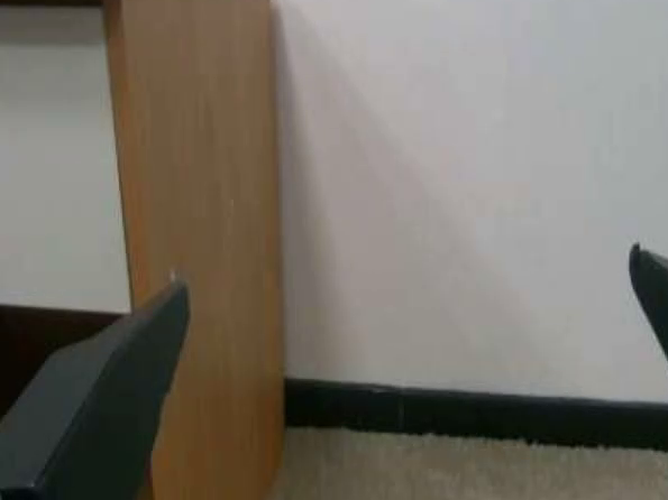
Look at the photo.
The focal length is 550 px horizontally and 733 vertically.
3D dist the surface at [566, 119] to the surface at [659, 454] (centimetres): 37.4
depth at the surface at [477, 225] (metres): 0.669
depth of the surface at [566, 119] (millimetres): 617
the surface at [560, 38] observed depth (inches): 23.4
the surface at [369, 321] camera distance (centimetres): 73.0
